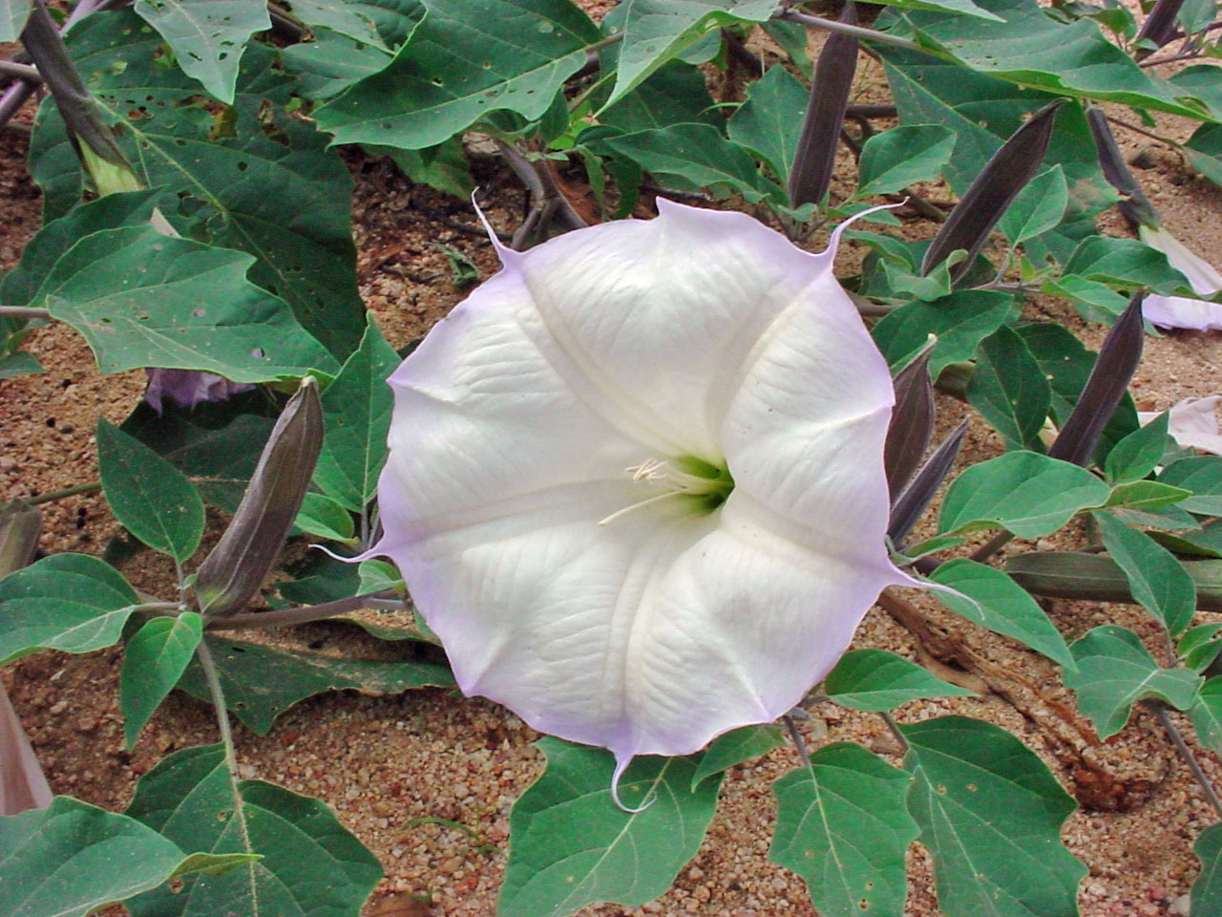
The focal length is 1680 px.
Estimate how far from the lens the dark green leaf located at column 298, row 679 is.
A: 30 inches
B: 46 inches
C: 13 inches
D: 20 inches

D

